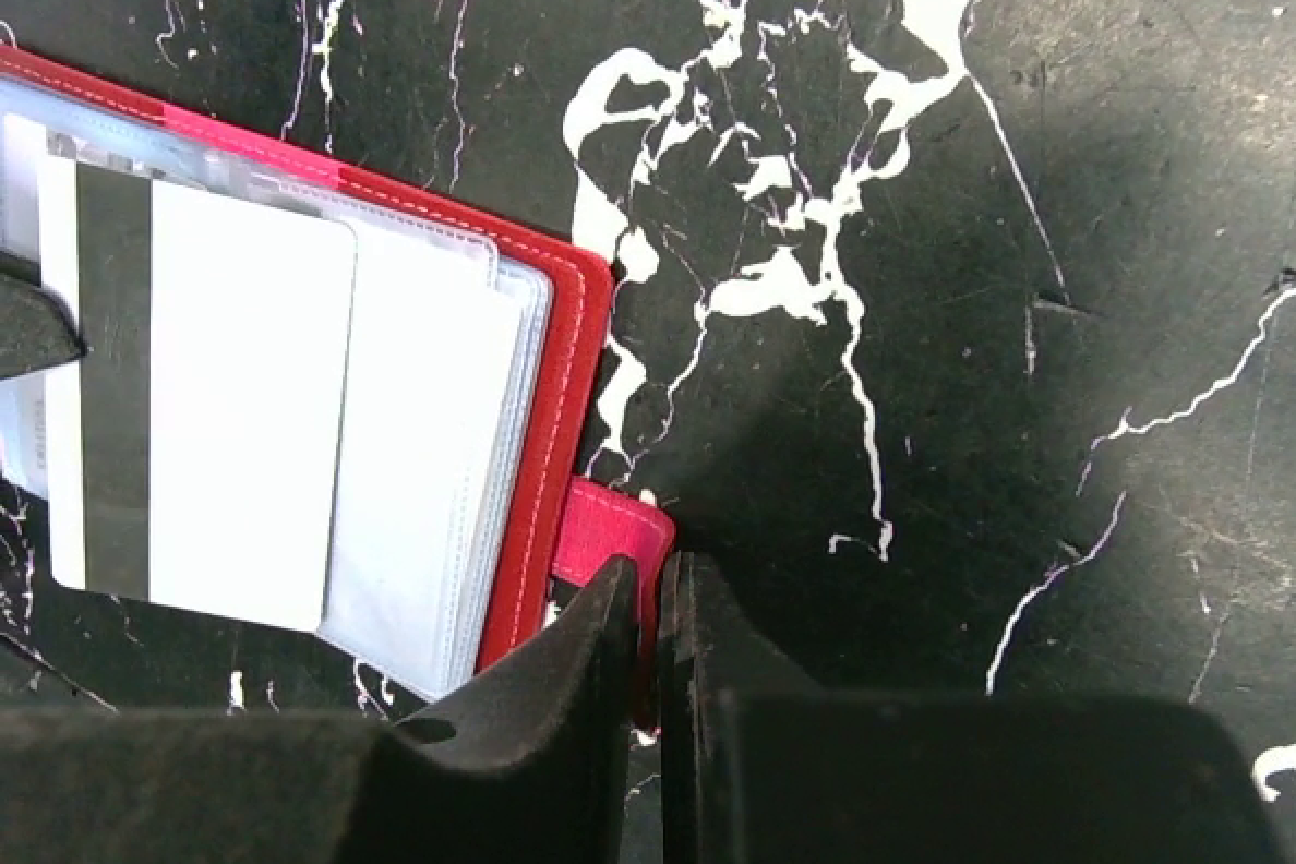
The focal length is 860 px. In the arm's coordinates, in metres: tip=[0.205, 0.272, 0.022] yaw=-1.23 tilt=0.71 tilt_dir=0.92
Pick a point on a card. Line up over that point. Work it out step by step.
Card: pixel (197, 420)
Spot straight below the gripper: (663, 561)
Offset right in the picture ≈ -0.093 m
Offset up in the picture ≈ 0.019 m
Picture right, in the arm's axes = (cos(yaw), sin(yaw)) = (cos(-1.23), sin(-1.23)) = (0.334, -0.942)
Picture up, in the arm's axes = (-sin(yaw), cos(yaw)) = (0.942, 0.334)
Move = offset right × picture right + offset up × picture up = -0.093 × (0.334, -0.942) + 0.019 × (0.942, 0.334) = (-0.013, 0.094) m
New position = tip + move = (0.205, 0.272) + (-0.013, 0.094) = (0.192, 0.366) m
Length of the move = √((-0.013)² + 0.094²) = 0.095 m
Lined up to begin with (within 0.02 m)? 0.095 ≥ 0.02, so no
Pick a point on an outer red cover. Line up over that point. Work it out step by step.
Outer red cover: pixel (579, 273)
Spot straight below the gripper: (663, 561)
Offset right in the picture ≈ -0.016 m
Offset up in the picture ≈ 0.049 m
Picture right, in the arm's axes = (cos(yaw), sin(yaw)) = (cos(-1.23), sin(-1.23)) = (0.334, -0.942)
Picture up, in the arm's axes = (-sin(yaw), cos(yaw)) = (0.942, 0.334)
Move = offset right × picture right + offset up × picture up = -0.016 × (0.334, -0.942) + 0.049 × (0.942, 0.334) = (0.041, 0.031) m
New position = tip + move = (0.205, 0.272) + (0.041, 0.031) = (0.246, 0.303) m
Length of the move = √(0.041² + 0.031²) = 0.051 m
Lined up to begin with (within 0.02 m)? 0.051 ≥ 0.02, so no
